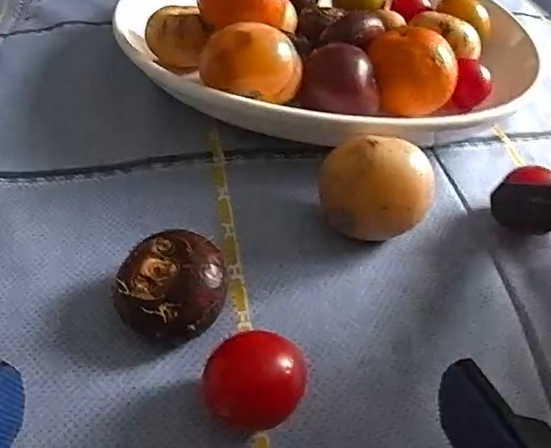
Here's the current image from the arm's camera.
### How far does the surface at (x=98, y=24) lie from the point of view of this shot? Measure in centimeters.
33.7

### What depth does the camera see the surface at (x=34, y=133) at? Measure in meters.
0.247

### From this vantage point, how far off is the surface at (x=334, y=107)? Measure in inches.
8.8

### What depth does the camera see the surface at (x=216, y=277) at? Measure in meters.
0.172

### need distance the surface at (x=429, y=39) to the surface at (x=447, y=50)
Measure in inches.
0.4

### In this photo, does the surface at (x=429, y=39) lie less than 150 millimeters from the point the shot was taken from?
No.

